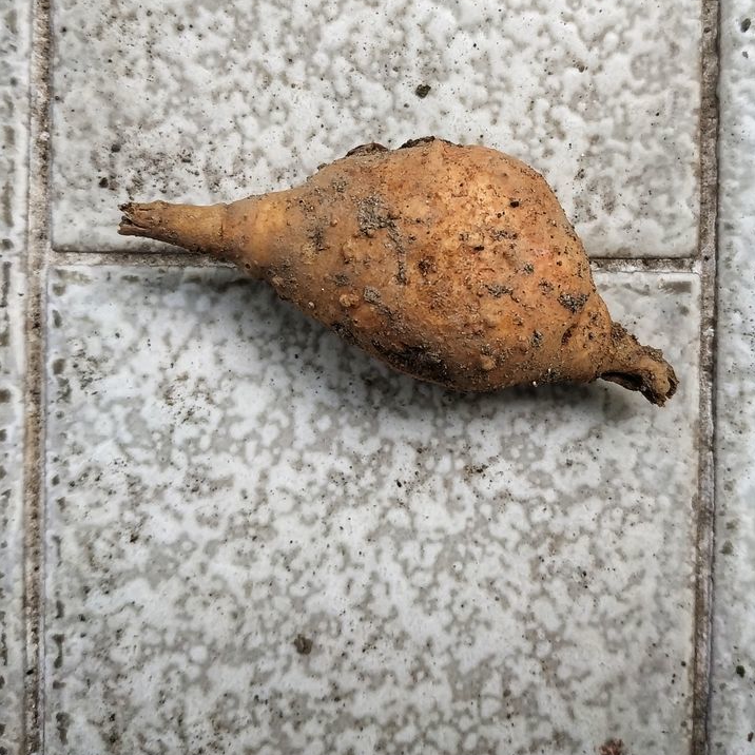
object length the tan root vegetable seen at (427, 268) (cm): 9
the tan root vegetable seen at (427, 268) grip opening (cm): 4
